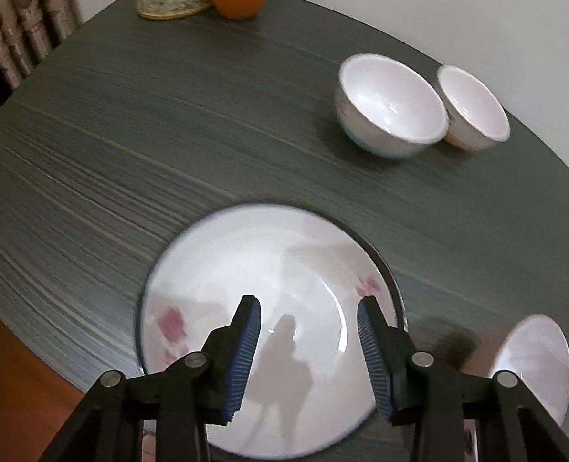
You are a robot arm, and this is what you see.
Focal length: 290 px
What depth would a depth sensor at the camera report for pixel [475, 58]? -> 13.3 inches
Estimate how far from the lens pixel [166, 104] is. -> 10.0 inches
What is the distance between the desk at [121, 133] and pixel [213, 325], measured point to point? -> 7.5 inches
